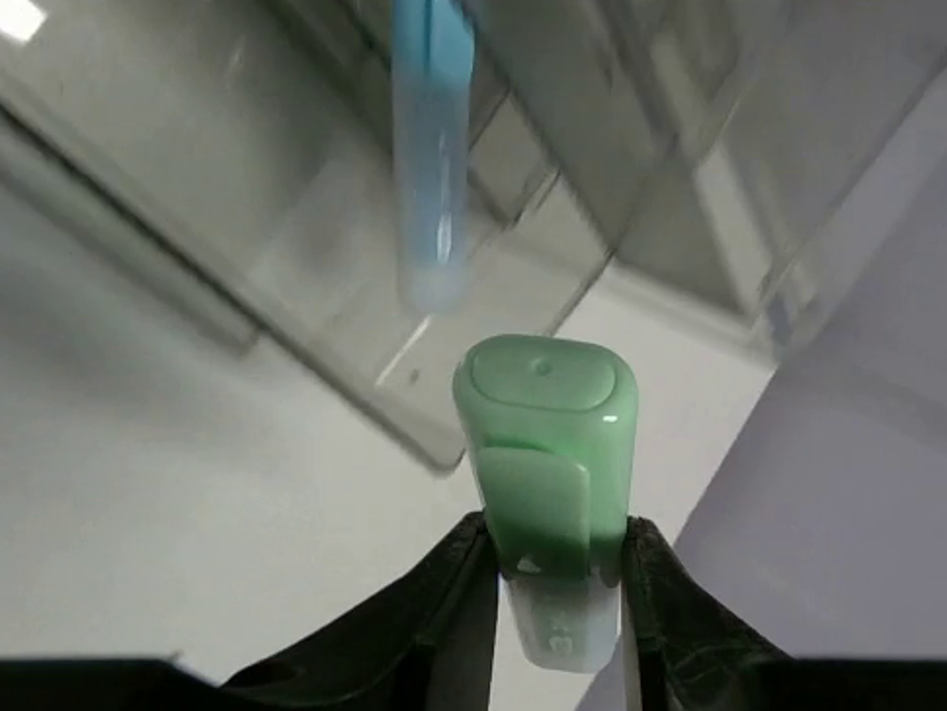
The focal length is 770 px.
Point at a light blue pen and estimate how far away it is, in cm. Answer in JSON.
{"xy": [432, 38], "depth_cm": 20.3}
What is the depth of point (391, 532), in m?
0.395
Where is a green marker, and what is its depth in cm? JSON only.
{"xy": [545, 405], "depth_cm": 10.5}
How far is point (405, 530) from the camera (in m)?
0.404
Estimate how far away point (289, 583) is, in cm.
35.7
